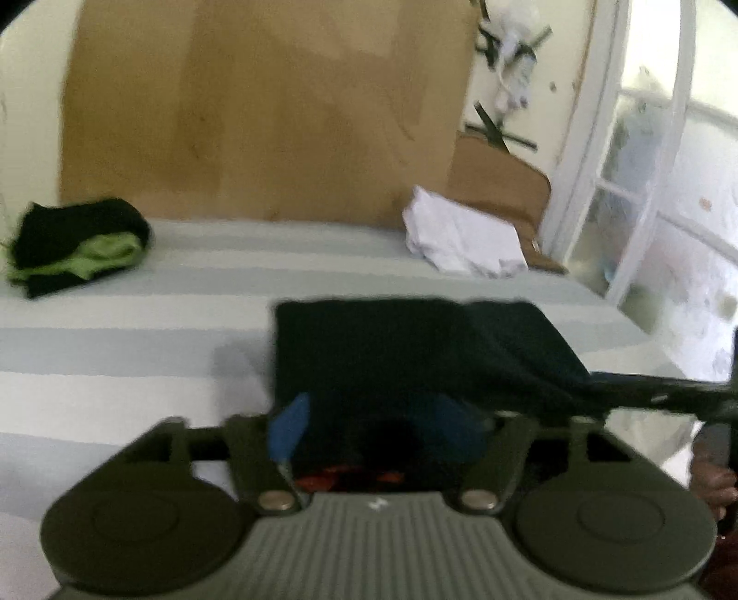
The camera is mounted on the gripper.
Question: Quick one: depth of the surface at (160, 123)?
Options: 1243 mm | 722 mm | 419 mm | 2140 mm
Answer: 419 mm

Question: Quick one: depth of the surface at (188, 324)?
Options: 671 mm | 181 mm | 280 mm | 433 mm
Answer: 280 mm

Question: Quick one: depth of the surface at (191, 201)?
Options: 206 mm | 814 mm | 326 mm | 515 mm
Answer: 515 mm

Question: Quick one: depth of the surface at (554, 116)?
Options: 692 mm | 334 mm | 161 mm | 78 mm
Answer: 692 mm

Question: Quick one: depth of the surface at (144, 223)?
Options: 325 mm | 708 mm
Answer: 325 mm

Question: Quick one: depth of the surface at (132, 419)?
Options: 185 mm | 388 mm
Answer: 185 mm

